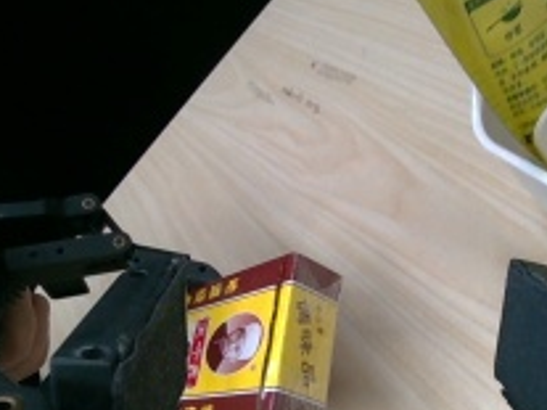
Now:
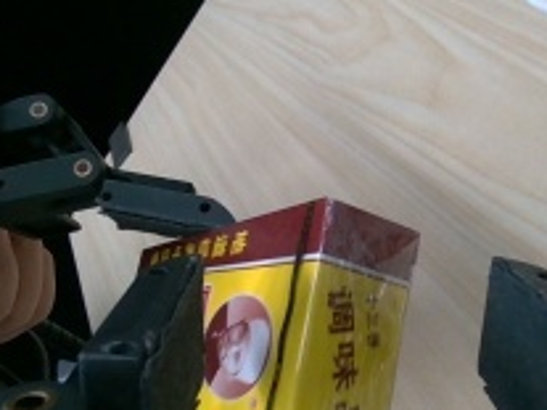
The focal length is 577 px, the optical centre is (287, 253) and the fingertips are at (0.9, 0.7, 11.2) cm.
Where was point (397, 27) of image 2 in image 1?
[365, 147]
